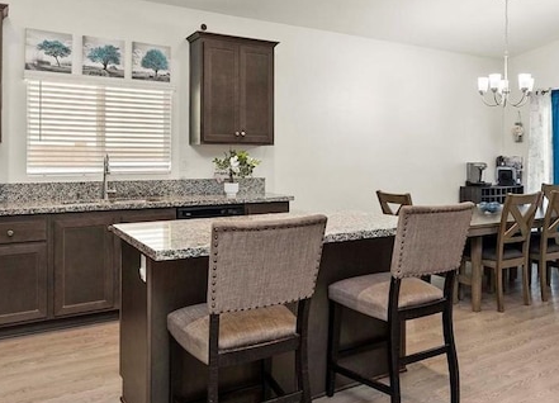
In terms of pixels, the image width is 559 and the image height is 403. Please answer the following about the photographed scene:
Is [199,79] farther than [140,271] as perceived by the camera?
Yes

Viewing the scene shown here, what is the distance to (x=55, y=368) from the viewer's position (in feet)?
10.5

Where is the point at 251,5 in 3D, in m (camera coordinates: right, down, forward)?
(-0.25, -1.81, 5.01)

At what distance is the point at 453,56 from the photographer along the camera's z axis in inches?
271

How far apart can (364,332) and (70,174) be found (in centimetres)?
288

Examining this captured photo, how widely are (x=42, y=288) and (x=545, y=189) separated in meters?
4.97

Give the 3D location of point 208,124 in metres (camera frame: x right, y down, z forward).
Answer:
(-0.62, -0.67, 4.74)

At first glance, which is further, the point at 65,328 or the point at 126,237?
the point at 65,328

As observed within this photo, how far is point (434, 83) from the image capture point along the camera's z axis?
264 inches

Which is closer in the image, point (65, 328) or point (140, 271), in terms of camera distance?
point (140, 271)

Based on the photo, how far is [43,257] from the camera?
3.78m

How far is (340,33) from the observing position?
232 inches

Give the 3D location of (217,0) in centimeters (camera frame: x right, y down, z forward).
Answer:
(-55, -179, 485)

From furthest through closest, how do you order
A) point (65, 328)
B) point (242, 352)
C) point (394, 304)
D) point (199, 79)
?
1. point (199, 79)
2. point (65, 328)
3. point (394, 304)
4. point (242, 352)

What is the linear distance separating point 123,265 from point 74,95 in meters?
2.39

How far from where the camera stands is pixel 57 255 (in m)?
3.82

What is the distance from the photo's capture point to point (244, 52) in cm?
488

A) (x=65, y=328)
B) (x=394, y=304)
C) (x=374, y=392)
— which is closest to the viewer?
(x=394, y=304)

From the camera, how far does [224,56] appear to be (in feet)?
15.8

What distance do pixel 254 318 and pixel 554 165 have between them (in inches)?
241

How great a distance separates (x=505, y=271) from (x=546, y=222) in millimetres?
866

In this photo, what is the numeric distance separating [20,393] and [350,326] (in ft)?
5.92

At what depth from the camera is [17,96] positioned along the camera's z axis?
4258mm
